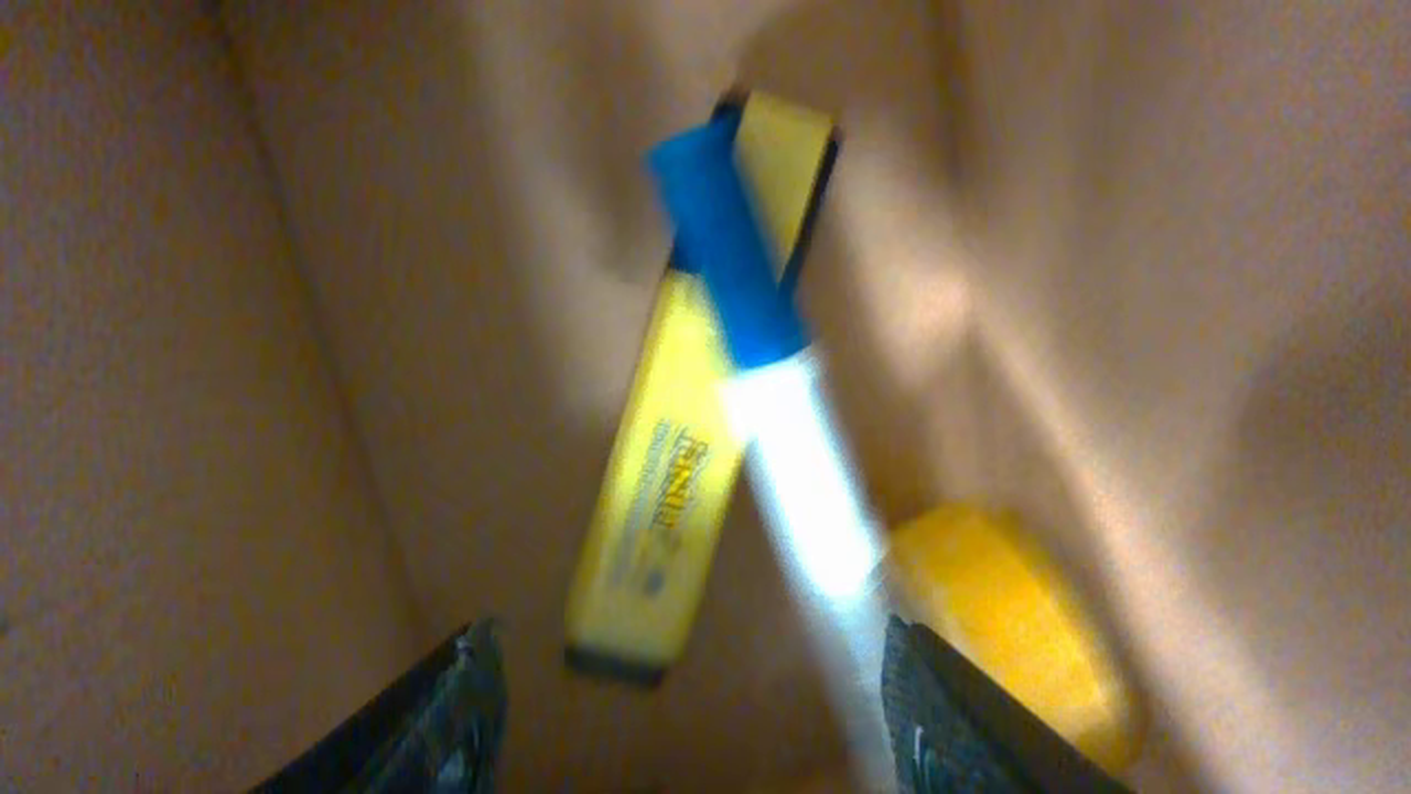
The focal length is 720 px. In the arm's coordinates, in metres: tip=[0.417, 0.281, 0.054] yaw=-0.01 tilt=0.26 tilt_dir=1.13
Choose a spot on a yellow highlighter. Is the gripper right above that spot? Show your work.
Yellow highlighter: pixel (673, 464)
Where the gripper would land: (673, 526)
Error right in the picture ≈ 0.001 m
Error up in the picture ≈ 0.013 m
Picture right, in the arm's axes = (cos(yaw), sin(yaw)) = (cos(-0.01), sin(-0.01)) = (1.000, -0.010)
Picture up, in the arm's axes = (-sin(yaw), cos(yaw)) = (0.010, 1.000)
Move = error right × picture right + error up × picture up = 0.001 × (1.000, -0.010) + 0.013 × (0.010, 1.000) = (0.001, 0.013) m
Goal = tip + move = (0.417, 0.281) + (0.001, 0.013) = (0.418, 0.294) m
Distance to move = √(0.001² + 0.013²) = 0.013 m
Lined up (within 0.02 m)? 0.013 < 0.02, so yes
